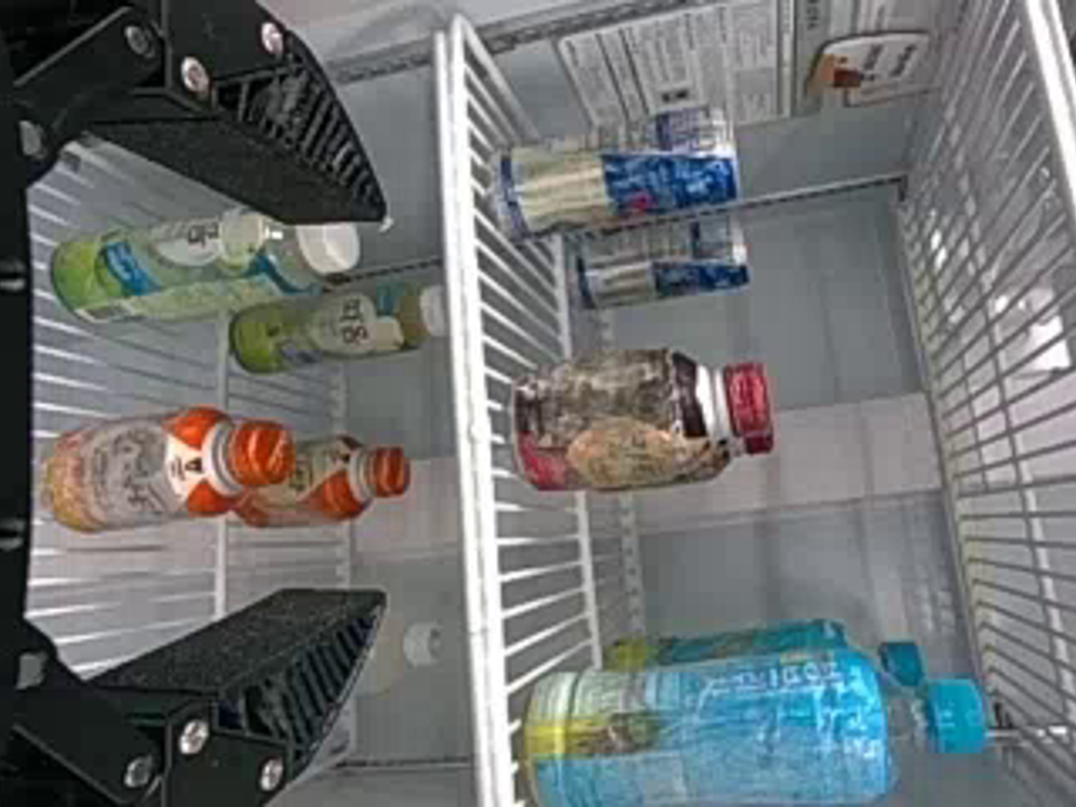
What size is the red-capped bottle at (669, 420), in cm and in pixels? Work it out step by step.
Actual size ~ 13.0 cm
Edge pixels: (512, 420), (771, 420)
Apparent size = 771 - 512 = 259 px
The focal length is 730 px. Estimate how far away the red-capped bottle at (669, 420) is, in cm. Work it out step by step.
Depth = focal length * actual size / apparent size = 730 * 13.0 / 259 = 36.6 cm
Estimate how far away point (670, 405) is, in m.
0.357
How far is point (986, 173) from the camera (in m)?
0.436
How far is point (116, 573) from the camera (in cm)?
46.6
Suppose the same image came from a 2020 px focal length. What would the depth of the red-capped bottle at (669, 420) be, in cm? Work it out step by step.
Depth = focal length * actual size / apparent size = 2020 * 13.0 / 259 = 101.4 cm
